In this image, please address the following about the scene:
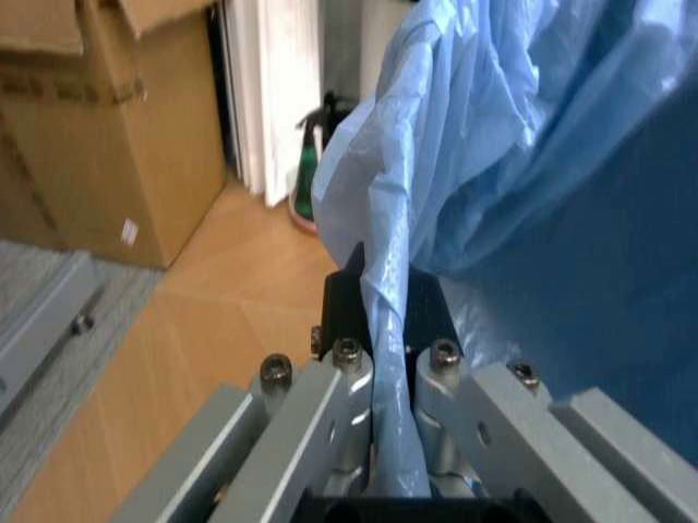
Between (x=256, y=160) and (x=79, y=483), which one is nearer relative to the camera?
(x=79, y=483)

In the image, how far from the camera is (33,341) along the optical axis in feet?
1.966

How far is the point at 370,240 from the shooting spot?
0.348ft

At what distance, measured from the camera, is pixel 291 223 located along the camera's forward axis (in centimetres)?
96.5

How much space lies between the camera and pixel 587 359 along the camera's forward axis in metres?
0.221

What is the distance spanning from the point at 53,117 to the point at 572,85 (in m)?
0.843

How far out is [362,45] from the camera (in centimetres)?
91.1

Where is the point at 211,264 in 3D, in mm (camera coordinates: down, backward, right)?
(4, -850, -329)

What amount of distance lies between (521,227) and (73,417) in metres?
0.722

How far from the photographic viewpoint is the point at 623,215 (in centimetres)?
19.2

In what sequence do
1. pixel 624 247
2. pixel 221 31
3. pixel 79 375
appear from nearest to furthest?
1. pixel 624 247
2. pixel 79 375
3. pixel 221 31

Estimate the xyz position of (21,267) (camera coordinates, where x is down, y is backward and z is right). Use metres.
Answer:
(0.009, -0.812, -0.757)

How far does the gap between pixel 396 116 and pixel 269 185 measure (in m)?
0.891

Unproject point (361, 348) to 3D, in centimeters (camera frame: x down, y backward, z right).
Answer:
(1.9, -10.3, 0.4)

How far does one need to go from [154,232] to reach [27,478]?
1.267 ft

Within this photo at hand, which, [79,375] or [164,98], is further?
[164,98]

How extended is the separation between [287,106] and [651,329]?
0.868m

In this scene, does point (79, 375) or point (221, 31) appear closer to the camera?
point (79, 375)

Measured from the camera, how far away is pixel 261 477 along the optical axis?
6.3 cm

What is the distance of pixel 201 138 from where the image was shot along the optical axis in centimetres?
90.2

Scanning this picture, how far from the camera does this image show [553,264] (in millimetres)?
219

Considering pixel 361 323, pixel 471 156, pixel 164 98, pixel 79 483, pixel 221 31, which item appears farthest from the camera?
pixel 221 31
